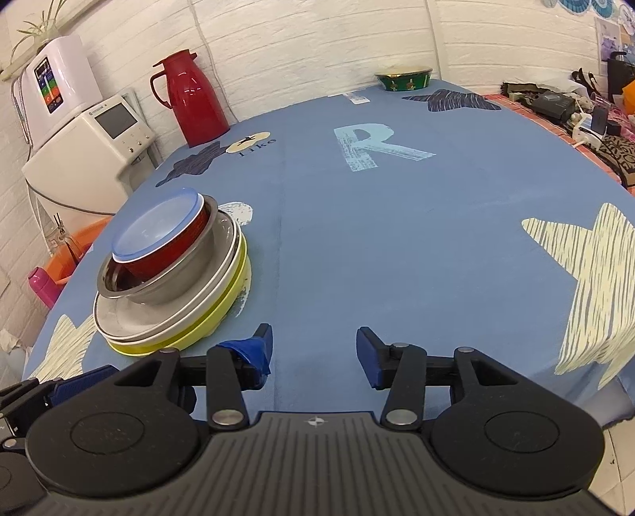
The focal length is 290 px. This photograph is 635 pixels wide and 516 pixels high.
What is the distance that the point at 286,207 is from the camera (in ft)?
1.149

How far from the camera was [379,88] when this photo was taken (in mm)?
750

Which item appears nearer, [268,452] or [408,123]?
[268,452]

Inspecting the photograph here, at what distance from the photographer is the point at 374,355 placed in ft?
0.329

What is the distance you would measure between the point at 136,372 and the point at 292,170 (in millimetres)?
389

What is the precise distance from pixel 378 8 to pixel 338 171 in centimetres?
67.7

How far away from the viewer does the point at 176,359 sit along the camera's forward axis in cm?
8.2

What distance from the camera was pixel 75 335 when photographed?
280 mm

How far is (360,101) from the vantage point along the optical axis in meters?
0.663

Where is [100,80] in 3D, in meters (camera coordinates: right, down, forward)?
(-0.754, -0.616, 0.674)

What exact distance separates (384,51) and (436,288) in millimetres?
831

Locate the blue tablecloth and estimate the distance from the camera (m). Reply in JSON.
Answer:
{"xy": [397, 257], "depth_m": 0.243}

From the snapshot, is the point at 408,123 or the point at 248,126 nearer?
the point at 408,123

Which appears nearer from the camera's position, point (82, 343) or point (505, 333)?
point (505, 333)

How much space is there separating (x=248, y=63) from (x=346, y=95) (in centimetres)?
31.3

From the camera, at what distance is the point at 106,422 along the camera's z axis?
0.045 m

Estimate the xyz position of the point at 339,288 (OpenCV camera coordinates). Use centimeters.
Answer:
(1.7, 2.4, 23.5)

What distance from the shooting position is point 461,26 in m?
0.635
